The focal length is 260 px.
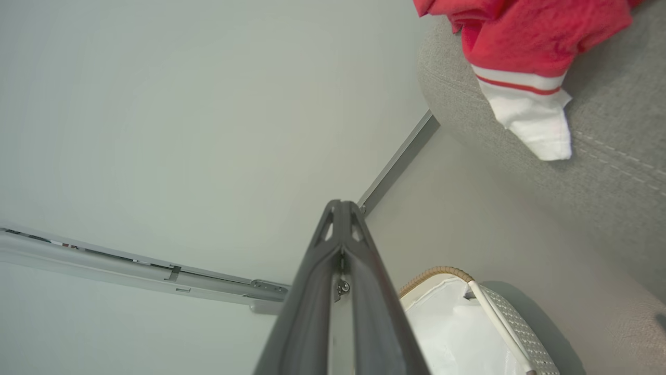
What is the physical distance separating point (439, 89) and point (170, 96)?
1.780 ft

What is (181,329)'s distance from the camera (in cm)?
63.3

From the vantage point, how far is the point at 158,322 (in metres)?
0.62

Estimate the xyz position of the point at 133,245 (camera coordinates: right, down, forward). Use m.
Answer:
(-0.582, 0.171, 0.729)

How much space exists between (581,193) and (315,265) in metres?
0.19

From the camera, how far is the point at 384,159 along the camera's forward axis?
73.2 centimetres

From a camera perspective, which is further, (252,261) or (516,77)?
(252,261)

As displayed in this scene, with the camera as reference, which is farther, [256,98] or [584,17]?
[256,98]

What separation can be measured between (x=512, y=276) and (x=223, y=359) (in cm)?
68.2

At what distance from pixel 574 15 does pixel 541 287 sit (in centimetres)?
43.0

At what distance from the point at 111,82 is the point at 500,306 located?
0.79 meters

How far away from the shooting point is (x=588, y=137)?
0.477 feet

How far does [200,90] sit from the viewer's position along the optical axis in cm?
55.1

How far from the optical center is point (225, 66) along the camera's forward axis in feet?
1.76

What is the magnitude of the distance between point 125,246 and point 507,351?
0.93m

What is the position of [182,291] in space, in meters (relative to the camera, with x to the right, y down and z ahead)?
(-0.424, 0.298, 0.709)

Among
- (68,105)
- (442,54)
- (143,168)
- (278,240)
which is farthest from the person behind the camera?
(278,240)

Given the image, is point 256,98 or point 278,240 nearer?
point 256,98

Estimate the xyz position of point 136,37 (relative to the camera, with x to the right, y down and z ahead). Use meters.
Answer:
(-0.379, -0.288, 0.474)

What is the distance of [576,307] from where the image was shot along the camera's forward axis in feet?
1.15

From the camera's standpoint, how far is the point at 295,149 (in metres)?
0.67

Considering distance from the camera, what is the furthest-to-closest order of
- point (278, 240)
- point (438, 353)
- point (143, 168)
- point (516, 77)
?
point (278, 240), point (143, 168), point (438, 353), point (516, 77)

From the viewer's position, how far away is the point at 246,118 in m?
0.60
